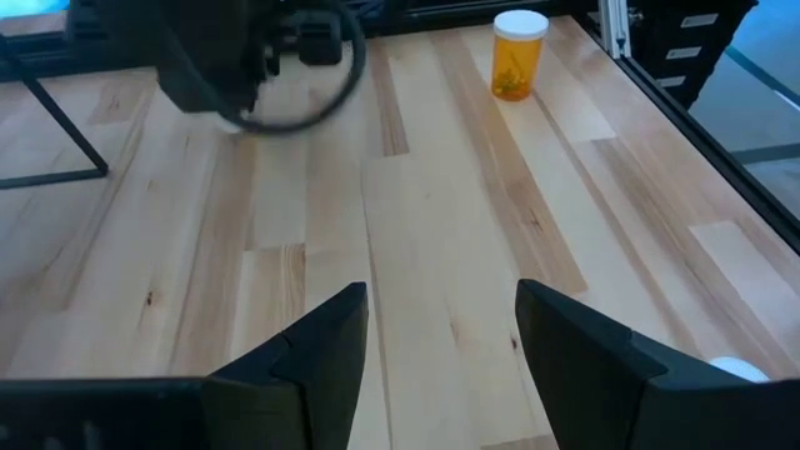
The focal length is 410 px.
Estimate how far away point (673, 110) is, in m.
0.363
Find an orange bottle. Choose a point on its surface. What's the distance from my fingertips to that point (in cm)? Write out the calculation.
Where the fingertips would meet: pixel (441, 300), depth ~ 11.0 cm
Orange bottle: pixel (520, 25), depth ~ 34.2 cm
Ahead = object depth - fingertip depth = 34.2 - 11.0 = 23.2 cm
Right of the fingertips ~ 8.9 cm
Down from the fingertips ~ -19.2 cm
Total distance = sqrt(ahead**2 + right**2 + down**2) = sqrt(23.2**2 + 8.9**2 + (-19.2)**2) = 31.4 cm
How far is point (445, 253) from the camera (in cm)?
27.4
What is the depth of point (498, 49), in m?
0.359
